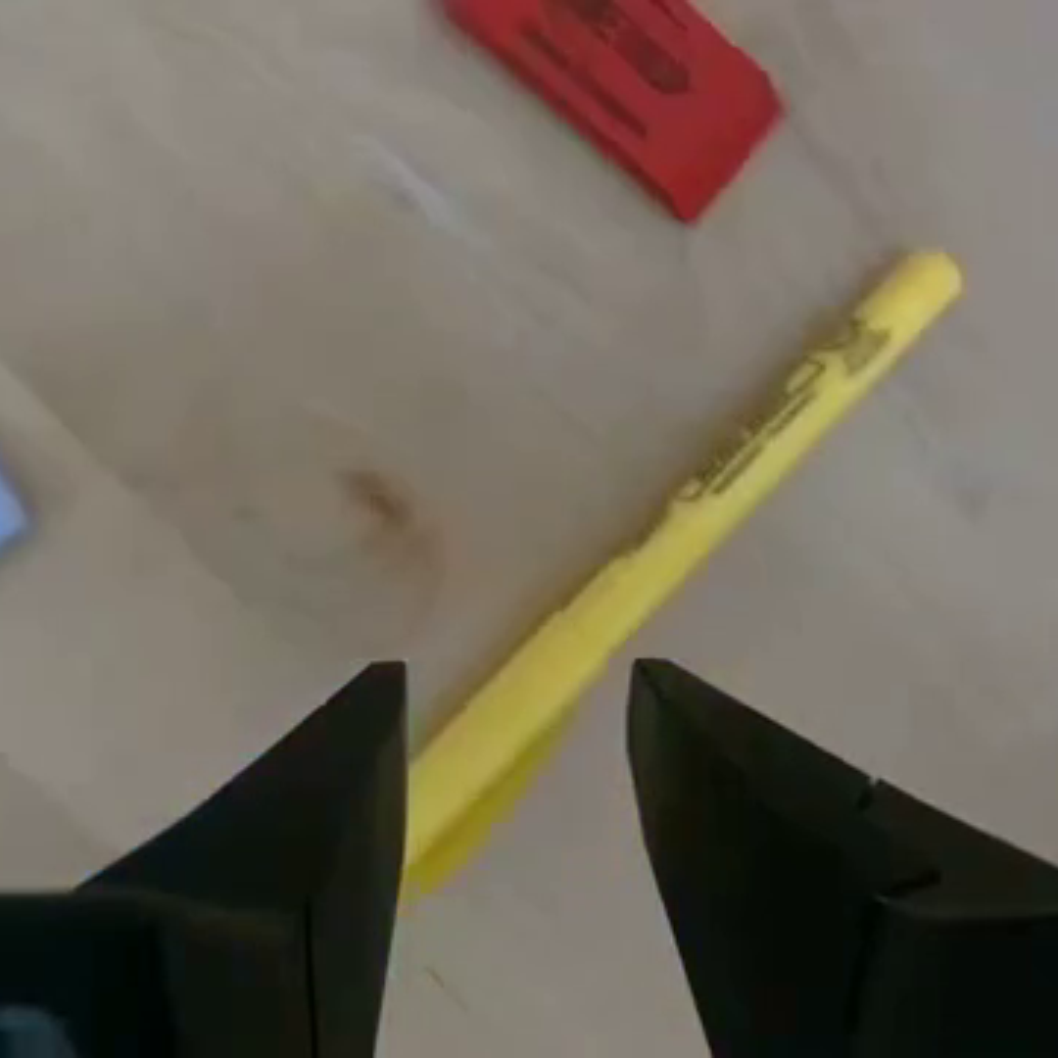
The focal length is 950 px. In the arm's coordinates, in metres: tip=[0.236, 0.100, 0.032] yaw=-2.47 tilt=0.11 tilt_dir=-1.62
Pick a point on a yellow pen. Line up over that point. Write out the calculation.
Yellow pen: at (474, 765)
Where the gripper would land: (467, 568)
Error right in the picture ~ 0.002 m
Error up in the picture ~ -0.032 m
Picture right, in the arm's axes = (cos(yaw), sin(yaw)) = (cos(-2.47), sin(-2.47)) = (-0.783, -0.622)
Picture up, in the arm's axes = (-sin(yaw), cos(yaw)) = (0.622, -0.783)
Move = error right * picture right + error up * picture up = 0.002 * (-0.783, -0.622) + (-0.032) * (0.622, -0.783) = (-0.021, 0.024) m
New position = tip + move = (0.236, 0.100) + (-0.021, 0.024) = (0.215, 0.124) m
Length of the move = sqrt((-0.021)**2 + 0.024**2) = 0.032 m
Lined up before the move (within 0.02 m)? 0.032 >= 0.02, so no
